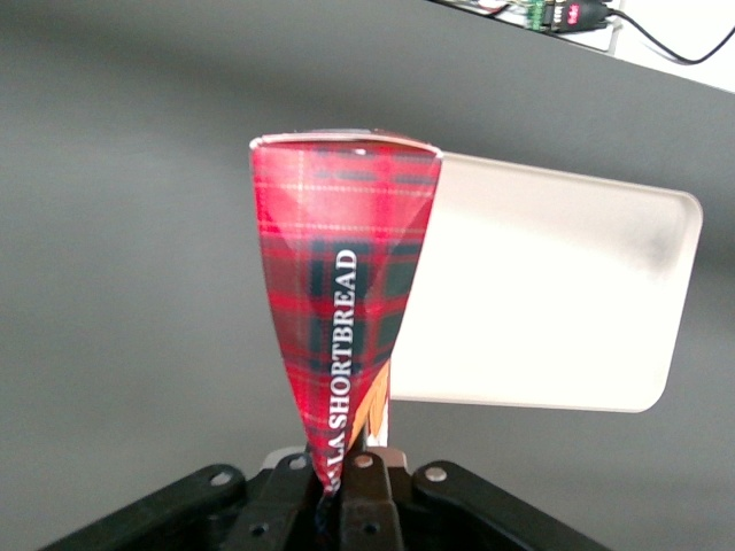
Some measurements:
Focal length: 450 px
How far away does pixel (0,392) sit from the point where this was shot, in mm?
Roughly 441 millimeters.

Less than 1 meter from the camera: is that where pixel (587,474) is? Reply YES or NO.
YES.

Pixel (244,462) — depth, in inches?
Roughly 19.3 inches from the viewpoint.

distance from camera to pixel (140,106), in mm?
About 418 millimeters.

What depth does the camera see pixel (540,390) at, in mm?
The depth is 526 millimeters.

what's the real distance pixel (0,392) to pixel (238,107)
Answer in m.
I get 0.368 meters.

